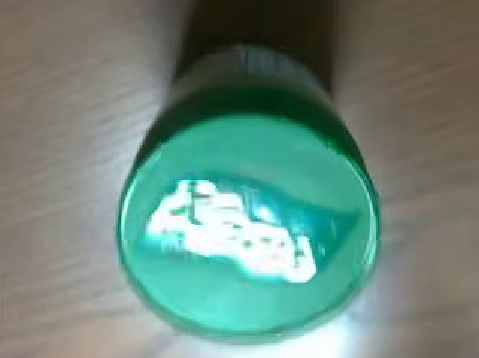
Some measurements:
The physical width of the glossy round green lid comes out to 64 millimeters.
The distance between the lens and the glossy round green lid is 118 millimeters.
